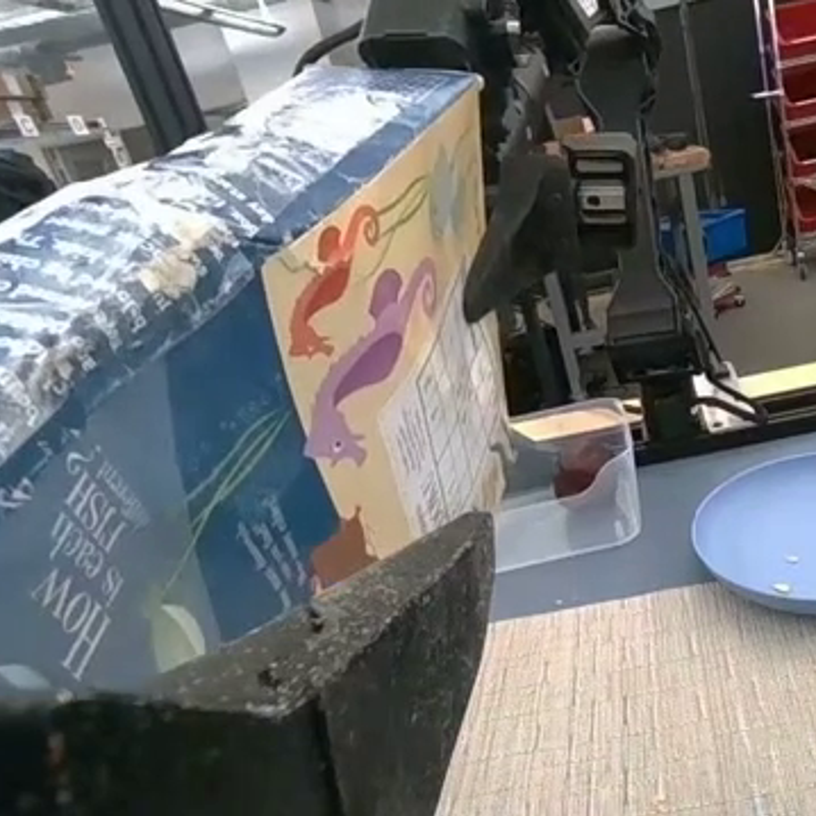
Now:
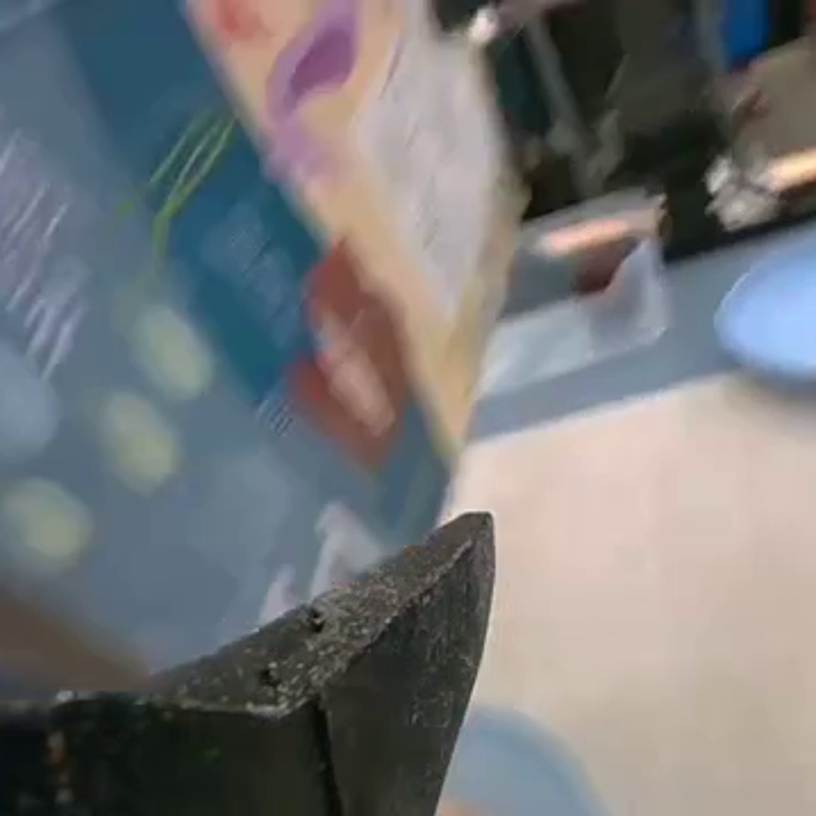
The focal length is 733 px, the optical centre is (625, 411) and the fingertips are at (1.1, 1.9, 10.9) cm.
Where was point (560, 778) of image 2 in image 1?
out of view
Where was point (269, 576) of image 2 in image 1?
out of view
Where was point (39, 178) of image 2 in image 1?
[111, 504]
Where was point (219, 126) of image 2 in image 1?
[267, 432]
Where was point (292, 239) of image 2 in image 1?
[307, 521]
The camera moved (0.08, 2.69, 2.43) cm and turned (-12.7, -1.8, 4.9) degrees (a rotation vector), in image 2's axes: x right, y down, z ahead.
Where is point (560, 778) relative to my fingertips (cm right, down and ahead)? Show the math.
In image 1: out of view, so can't triangulate
Depth by eye ≈ 25.3 cm
Right of the camera = (x − centre x) × depth ÷ focal length = (560 − 625) × 25.3 ÷ 733 = -2.2 cm
Down from the camera = (y − centre y) × depth ÷ focal length = (778 − 411) × 25.3 ÷ 733 = 12.7 cm
From the fingertips = (right, down, depth) − fingertips = (-2.2, 12.7, 25.3) − (1.1, 1.9, 10.9) = (-3.3, 10.8, 14.4) cm
Would the fingertips close on that exact spot? no
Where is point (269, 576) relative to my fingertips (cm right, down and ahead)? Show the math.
In image 1: out of view, so can't triangulate
Depth by eye ≈ 14.4 cm
Right of the camera = (x − centre x) × depth ÷ focal length = (269 − 625) × 14.4 ÷ 733 = -7.0 cm
Down from the camera = (y − centre y) × depth ÷ focal length = (576 − 411) × 14.4 ÷ 733 = 3.2 cm
From the fingertips = (right, down, depth) − fingertips = (-7.0, 3.2, 14.4) − (1.1, 1.9, 10.9) = (-8.1, 1.3, 3.5) cm
Would the fingertips close on that exact spot? no
